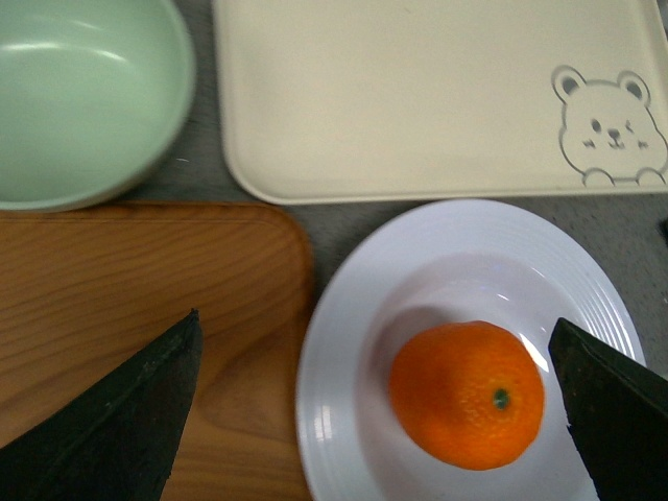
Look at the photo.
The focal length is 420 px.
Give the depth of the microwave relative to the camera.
No microwave in view, so I can't say.
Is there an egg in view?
no
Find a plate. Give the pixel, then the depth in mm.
(339, 365), 210 mm
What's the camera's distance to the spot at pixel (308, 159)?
Roughly 255 mm from the viewpoint.
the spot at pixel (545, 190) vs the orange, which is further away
The more distant is the spot at pixel (545, 190).
